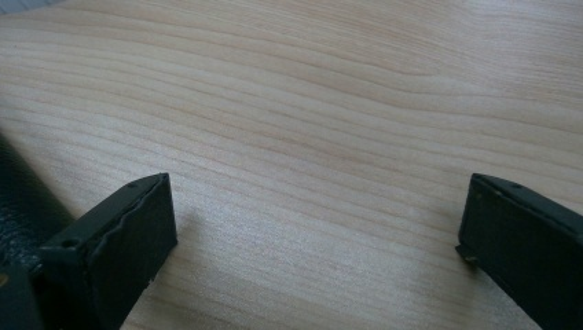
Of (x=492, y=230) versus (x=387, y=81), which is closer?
(x=492, y=230)

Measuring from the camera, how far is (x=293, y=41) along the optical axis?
136 mm

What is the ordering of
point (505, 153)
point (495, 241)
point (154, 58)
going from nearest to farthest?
1. point (495, 241)
2. point (505, 153)
3. point (154, 58)

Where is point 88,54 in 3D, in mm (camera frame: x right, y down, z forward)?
(-91, -50, 133)

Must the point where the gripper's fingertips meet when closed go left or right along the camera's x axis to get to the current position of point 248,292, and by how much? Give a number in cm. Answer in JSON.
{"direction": "left", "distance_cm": 2.2}

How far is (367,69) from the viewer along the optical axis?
0.419 feet

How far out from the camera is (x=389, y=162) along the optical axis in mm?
107

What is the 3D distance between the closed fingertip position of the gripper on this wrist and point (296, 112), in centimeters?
2.9

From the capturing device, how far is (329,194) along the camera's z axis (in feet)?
0.335

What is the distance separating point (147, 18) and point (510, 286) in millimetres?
173

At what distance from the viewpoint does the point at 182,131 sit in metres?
0.114

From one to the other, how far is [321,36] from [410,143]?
65 mm

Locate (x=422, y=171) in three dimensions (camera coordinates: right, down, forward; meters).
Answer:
(0.047, 0.002, 0.106)

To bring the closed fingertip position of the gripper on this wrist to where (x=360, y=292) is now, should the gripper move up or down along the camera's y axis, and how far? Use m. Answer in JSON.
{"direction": "down", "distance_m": 0.031}

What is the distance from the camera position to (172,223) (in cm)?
8.5

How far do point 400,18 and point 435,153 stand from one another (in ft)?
0.243

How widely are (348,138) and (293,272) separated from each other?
0.052 metres

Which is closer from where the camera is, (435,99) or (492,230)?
(492,230)

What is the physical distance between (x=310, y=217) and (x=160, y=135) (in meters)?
0.065

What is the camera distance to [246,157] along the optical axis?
0.109m

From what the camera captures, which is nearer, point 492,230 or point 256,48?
point 492,230

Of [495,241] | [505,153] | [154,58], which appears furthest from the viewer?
[154,58]

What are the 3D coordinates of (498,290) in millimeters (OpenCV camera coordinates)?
(62, 37, 88)

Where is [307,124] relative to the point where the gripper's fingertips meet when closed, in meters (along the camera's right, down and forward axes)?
(-0.003, -0.022, 0.003)

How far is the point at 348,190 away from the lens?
0.103 m

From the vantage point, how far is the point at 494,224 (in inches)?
2.81

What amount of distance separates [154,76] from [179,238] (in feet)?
0.237
